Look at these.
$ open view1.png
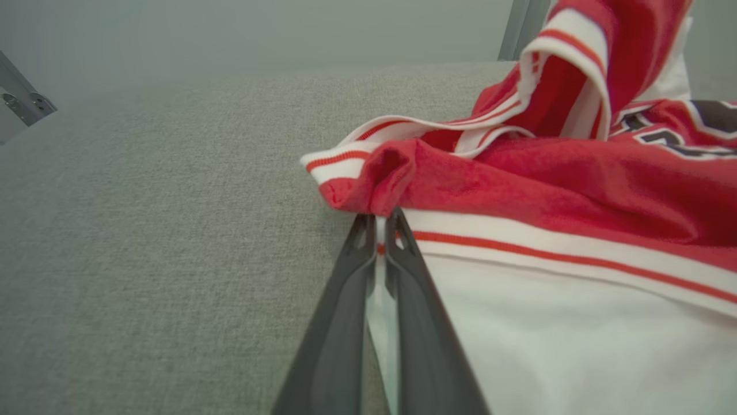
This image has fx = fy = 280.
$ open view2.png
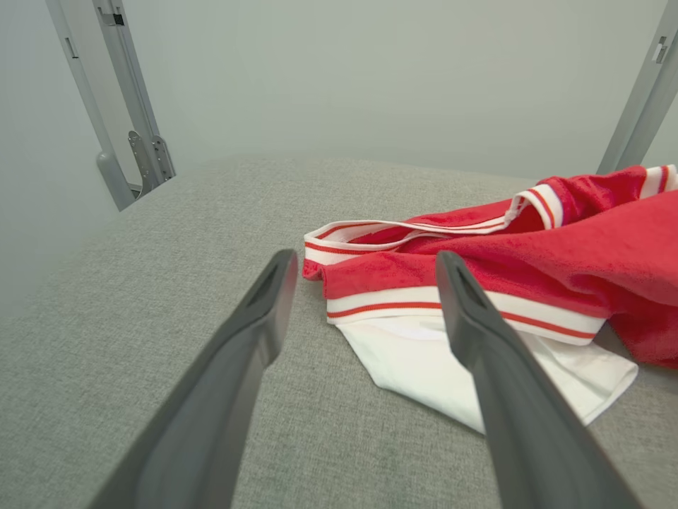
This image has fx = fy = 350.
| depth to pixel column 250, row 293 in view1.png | 117 millimetres |
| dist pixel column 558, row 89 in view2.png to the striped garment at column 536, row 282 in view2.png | 550 millimetres |
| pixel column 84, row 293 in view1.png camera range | 122 millimetres |
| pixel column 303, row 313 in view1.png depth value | 111 millimetres |
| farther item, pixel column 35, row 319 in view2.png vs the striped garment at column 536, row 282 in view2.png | Pixel column 35, row 319 in view2.png |
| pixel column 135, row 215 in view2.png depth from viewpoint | 337 millimetres |
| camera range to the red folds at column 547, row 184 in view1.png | 119 millimetres |
